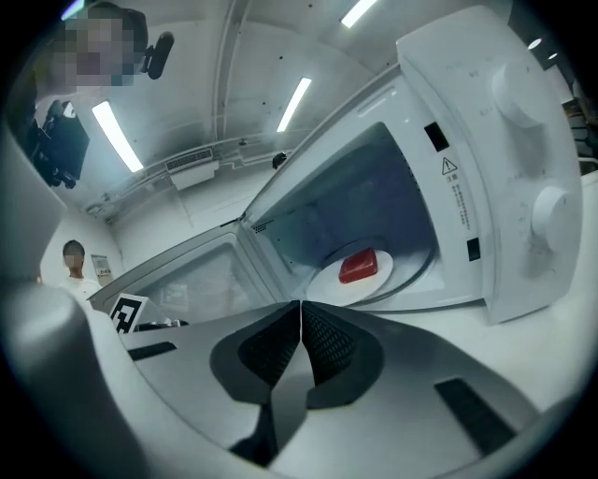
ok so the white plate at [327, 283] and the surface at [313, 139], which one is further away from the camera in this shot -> white plate at [327, 283]
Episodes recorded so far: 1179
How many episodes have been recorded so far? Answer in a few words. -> 1179 episodes
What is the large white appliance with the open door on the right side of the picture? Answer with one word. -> Microwave
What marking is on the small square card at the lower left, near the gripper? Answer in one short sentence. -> It has a blocky black and white pattern.
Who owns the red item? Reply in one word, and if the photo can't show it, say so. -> Unknown
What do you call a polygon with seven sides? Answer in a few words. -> A heptagon
